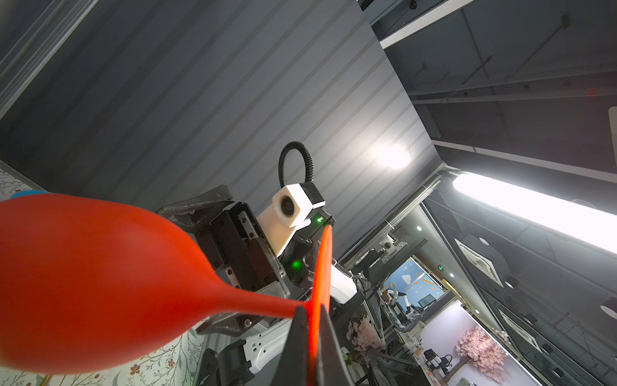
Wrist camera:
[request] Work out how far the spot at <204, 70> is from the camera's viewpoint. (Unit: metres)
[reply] Somewhere near 0.584 m.
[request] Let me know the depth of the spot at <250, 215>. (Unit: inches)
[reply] About 10.5 in.
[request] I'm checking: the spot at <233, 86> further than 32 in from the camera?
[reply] nope
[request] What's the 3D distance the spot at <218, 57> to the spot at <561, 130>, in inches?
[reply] They're about 131.0 in apart.
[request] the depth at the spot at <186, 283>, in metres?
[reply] 0.099 m.
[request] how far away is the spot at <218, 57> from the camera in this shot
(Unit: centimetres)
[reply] It's roughly 58.1 cm from the lens.
